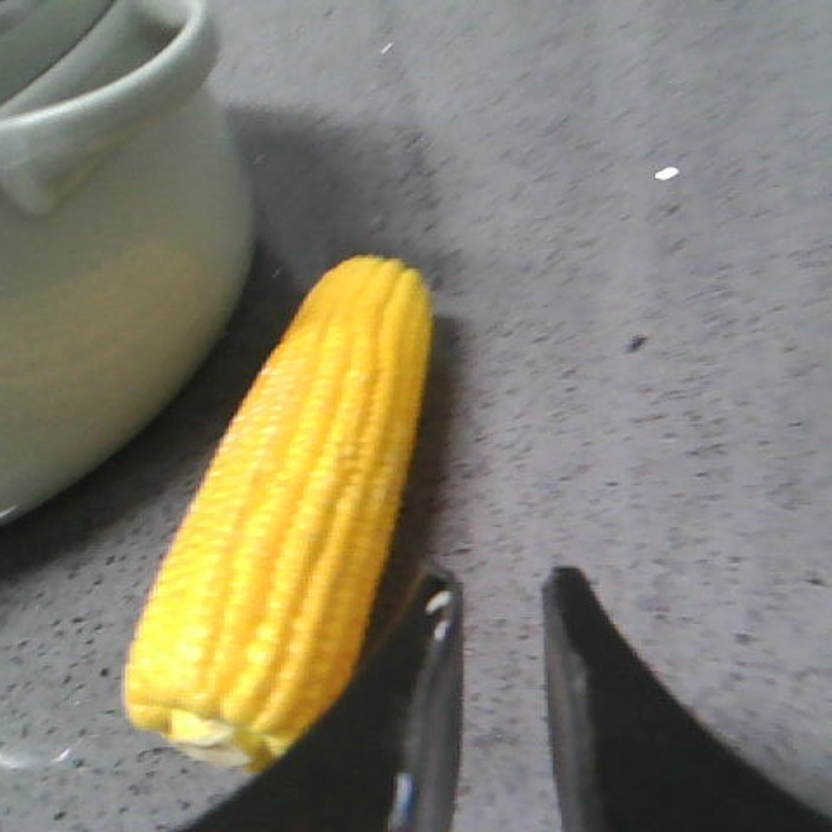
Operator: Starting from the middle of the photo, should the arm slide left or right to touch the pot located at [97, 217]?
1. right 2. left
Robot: 2
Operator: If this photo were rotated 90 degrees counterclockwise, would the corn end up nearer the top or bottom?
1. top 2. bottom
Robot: 2
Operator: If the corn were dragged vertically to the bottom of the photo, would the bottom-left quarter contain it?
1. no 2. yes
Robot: 2
